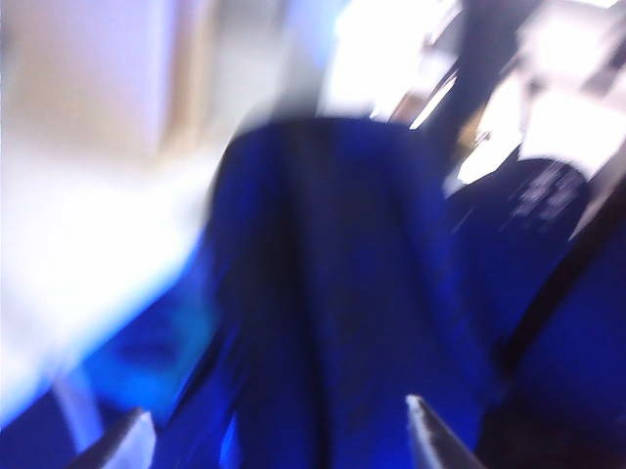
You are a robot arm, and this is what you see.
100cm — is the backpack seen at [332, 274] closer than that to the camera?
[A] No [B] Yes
B
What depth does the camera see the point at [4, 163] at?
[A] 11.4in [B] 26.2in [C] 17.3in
C
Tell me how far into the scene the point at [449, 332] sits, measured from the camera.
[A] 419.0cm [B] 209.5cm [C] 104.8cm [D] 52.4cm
D
